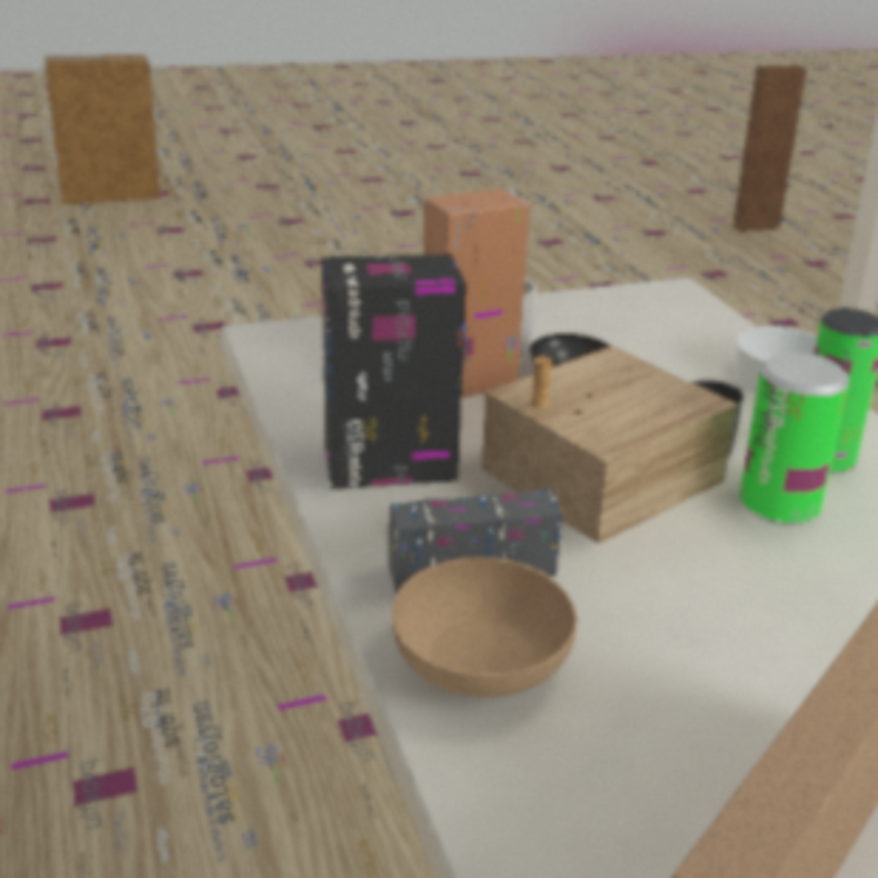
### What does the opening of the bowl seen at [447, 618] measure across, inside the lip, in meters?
0.114

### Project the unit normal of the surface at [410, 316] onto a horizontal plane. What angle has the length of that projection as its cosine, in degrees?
0

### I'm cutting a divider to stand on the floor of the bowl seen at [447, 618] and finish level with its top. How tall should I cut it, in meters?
0.034

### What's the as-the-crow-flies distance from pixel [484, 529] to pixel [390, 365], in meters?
0.157

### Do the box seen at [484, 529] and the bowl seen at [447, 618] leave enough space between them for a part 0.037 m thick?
No

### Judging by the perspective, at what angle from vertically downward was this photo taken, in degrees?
60

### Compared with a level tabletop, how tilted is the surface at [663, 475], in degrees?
90

